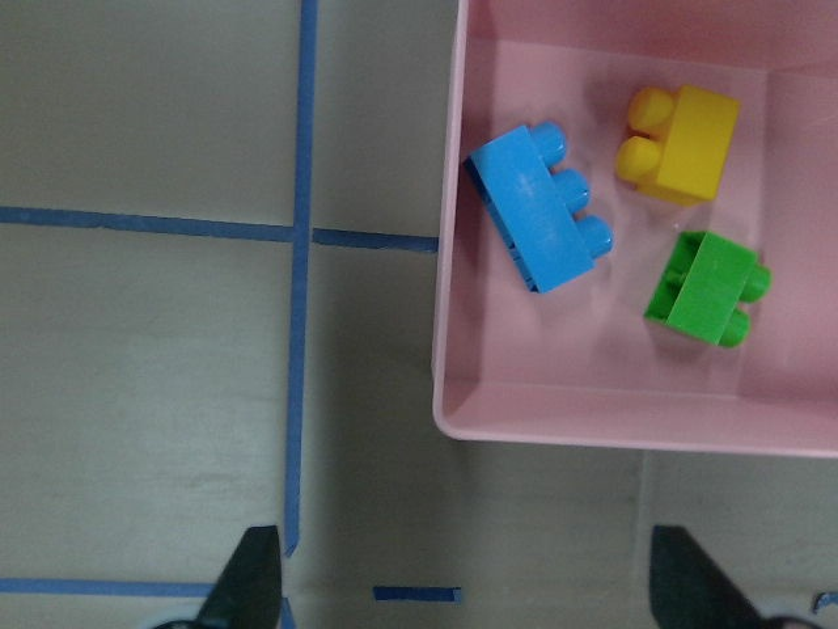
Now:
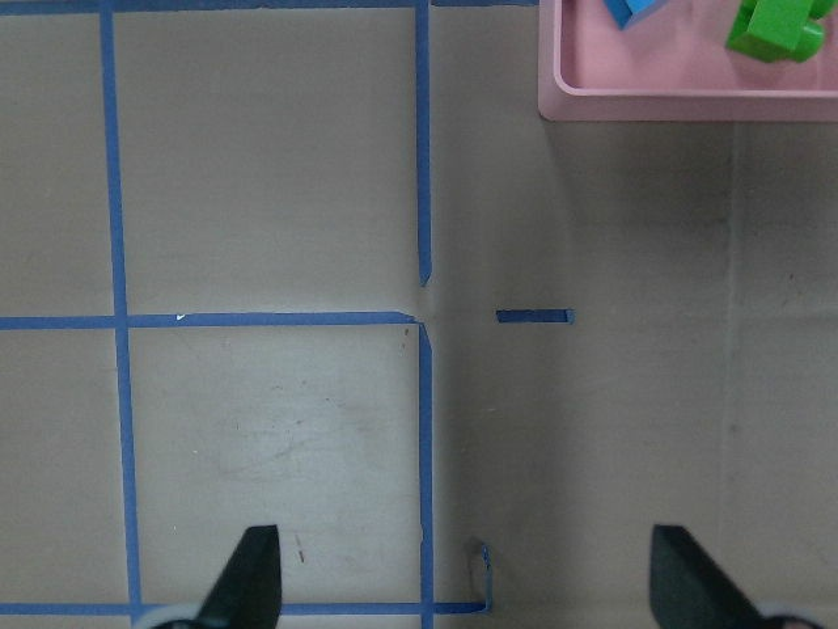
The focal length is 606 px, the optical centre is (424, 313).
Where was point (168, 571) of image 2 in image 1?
out of view
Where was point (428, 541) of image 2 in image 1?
out of view
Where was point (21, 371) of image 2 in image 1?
out of view
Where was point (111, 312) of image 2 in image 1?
out of view
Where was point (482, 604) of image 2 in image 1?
out of view
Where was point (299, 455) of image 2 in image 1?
out of view
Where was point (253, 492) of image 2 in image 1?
out of view
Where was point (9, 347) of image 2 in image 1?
out of view
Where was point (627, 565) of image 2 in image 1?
out of view
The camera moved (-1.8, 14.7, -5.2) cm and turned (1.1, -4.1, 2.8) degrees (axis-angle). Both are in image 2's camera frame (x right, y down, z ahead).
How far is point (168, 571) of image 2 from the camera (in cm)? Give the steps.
Match in image 1: out of view, so can't triangulate
Depth by eye ≈ 50.1 cm
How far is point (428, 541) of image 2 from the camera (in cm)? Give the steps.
Match in image 1: out of view, so can't triangulate
Depth by eye ≈ 49.6 cm
